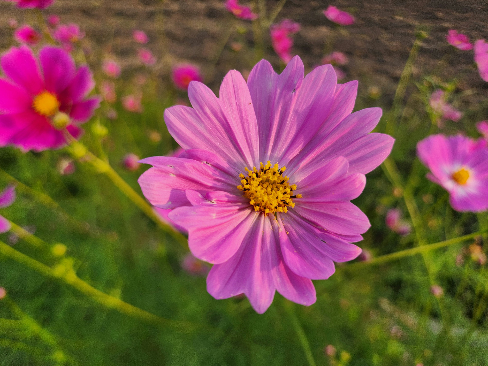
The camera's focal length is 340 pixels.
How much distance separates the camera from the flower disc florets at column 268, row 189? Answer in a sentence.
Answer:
Looking through the camera, the flower disc florets at column 268, row 189 are about 3.7 inches away.
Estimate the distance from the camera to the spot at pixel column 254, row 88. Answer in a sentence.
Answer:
From the viewpoint of this photo, the spot at pixel column 254, row 88 is 3.4 inches away.
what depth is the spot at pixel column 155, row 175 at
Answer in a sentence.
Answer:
The spot at pixel column 155, row 175 sits 2.9 inches from the camera.
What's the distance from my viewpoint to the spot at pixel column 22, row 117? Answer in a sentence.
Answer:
As far as I can tell, the spot at pixel column 22, row 117 is 4.9 inches from the camera.
